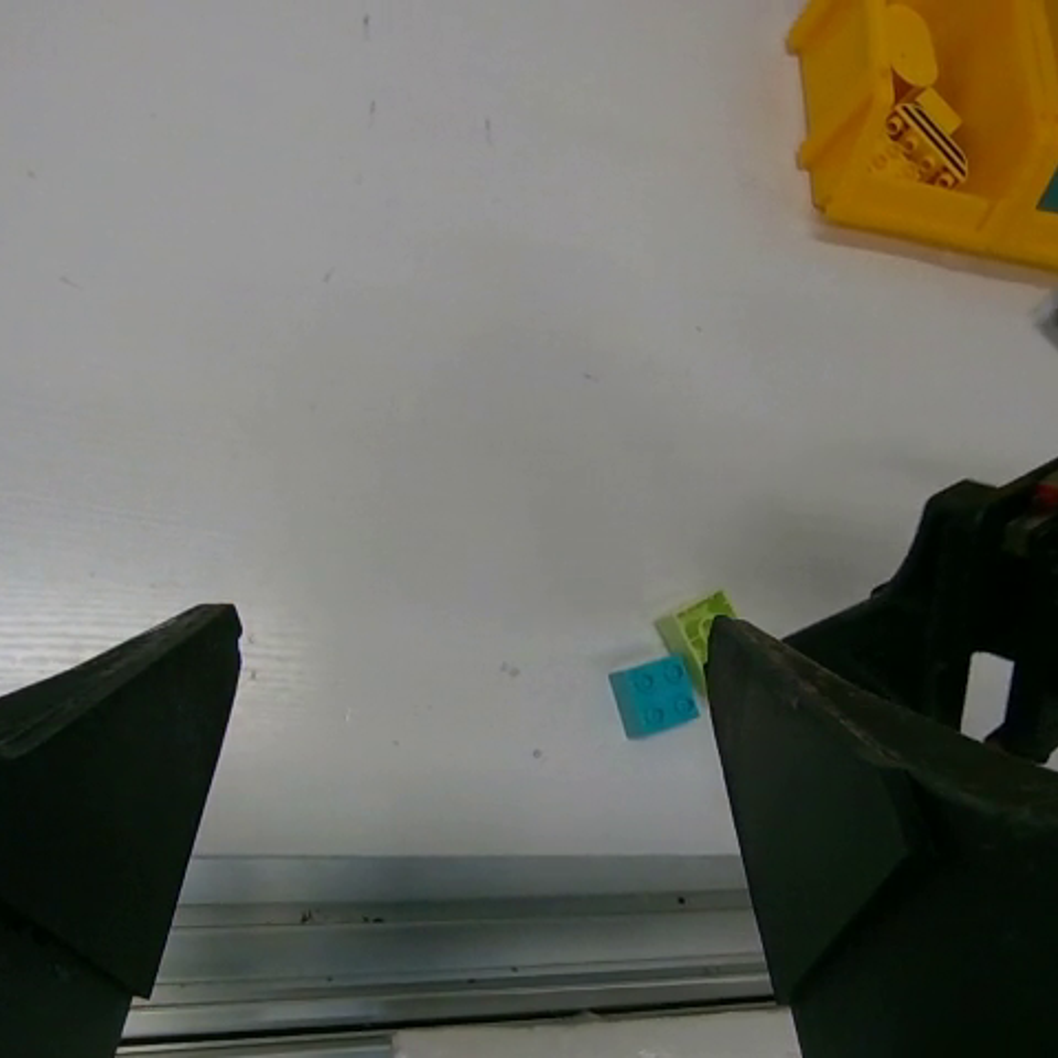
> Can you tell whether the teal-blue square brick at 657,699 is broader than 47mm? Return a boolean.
False
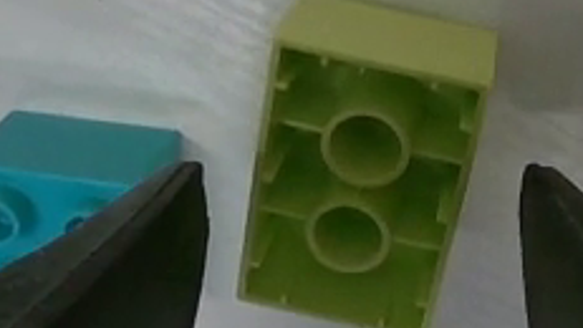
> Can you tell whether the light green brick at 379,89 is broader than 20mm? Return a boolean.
True
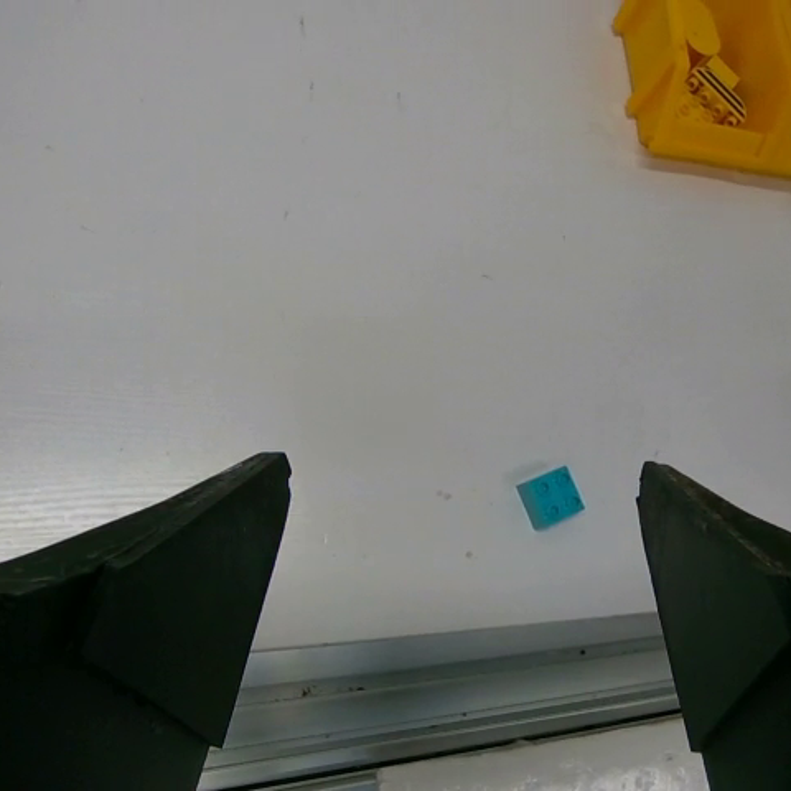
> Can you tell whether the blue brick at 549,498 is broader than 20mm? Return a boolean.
True
